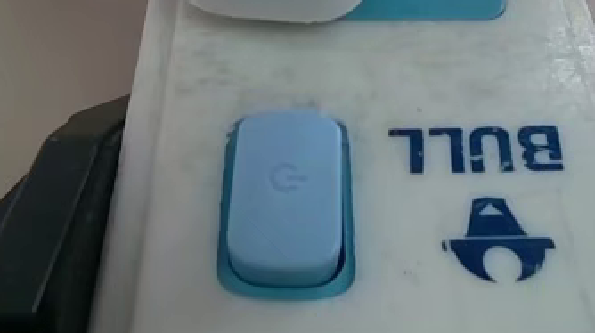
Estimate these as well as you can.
Query: Not the length, the width: how wide is the blue switch? Tell me briefly.
Result: I'd put it at 12 mm.
Query: Roughly how long would you say the blue switch is? Tell me briefly.
Result: My estimate is 19 mm.
Query: Please tell me the depth of the blue switch as seen from the camera. Tell me briefly.
Result: 70 mm from the camera.
Query: How far from the camera would you say the power strip is? Tell me briefly.
Result: 71 mm, roughly.
